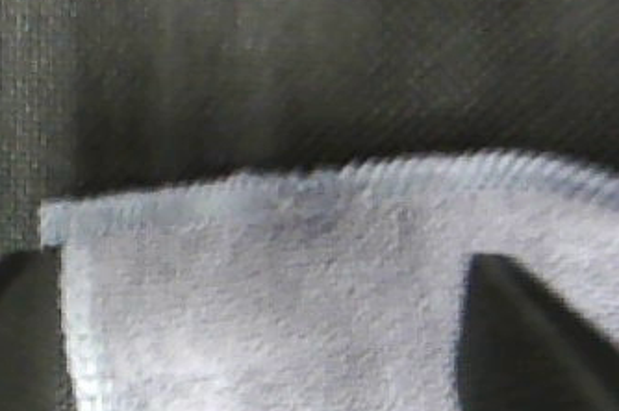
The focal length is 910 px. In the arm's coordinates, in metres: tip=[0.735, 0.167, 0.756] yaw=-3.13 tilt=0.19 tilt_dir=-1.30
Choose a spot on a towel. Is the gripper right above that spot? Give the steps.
Towel: at (265, 323)
Where the gripper would land: (264, 245)
Offset right in the image ≈ 0.001 m
Offset up in the image ≈ -0.013 m
Image right, in the arm's axes = (cos(yaw), sin(yaw)) = (cos(-3.13), sin(-3.13)) = (-1.000, -0.012)
Image up, in the arm's axes = (-sin(yaw), cos(yaw)) = (0.012, -1.000)
Move = offset right * image right + offset up * image up = 0.001 * (-1.000, -0.012) + (-0.013) * (0.012, -1.000) = (-0.001, 0.013) m
Target = tip + move = (0.735, 0.167) + (-0.001, 0.013) = (0.734, 0.180) m
Distance to move = sqrt((-0.001)^2 + 0.013^2) = 0.013 m
Lined up (within 0.02 m)? 0.013 < 0.02, so yes
